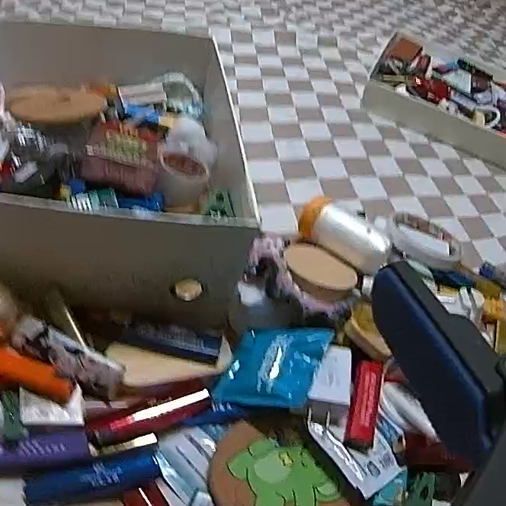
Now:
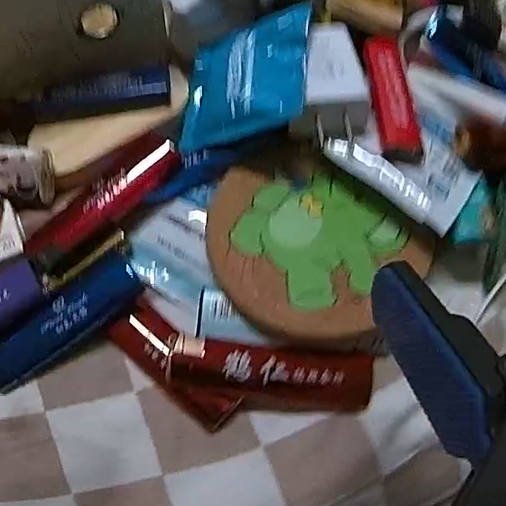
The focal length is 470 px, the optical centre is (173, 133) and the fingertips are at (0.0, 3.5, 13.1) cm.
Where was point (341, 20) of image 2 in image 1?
[351, 343]
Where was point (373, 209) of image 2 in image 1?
[324, 472]
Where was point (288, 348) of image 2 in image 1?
out of view
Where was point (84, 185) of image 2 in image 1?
[140, 397]
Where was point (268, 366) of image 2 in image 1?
out of view
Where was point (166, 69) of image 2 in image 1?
[220, 340]
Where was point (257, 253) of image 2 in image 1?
[241, 478]
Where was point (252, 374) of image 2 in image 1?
out of view
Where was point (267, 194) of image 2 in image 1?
[259, 444]
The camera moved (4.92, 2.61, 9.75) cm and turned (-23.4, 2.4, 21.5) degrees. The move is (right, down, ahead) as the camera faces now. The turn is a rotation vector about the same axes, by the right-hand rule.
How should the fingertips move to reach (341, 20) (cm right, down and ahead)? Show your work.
Match in image 1: (351, 343)
Lens distortion: too large to triangulate
Depth ≈ 22.7 cm
Right of the camera ≈ 8.7 cm
Down from the camera ≈ -5.9 cm
Offset = (right, down, depth) - fingertips = (8.7, -5.9, 22.7) - (0.0, 3.5, 13.1) = (8.7, -9.4, 9.6) cm
Between the fingers? no
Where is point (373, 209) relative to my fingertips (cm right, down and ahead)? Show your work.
Match in image 1: (324, 472)
Lens distortion: too large to triangulate
Depth ≈ 18.3 cm
Right of the camera ≈ 8.4 cm
Down from the camera ≈ 3.2 cm
Offset = (right, down, depth) - fingertips = (8.4, 3.2, 18.3) - (0.0, 3.5, 13.1) = (8.4, -0.3, 5.2) cm
Between the fingers? no
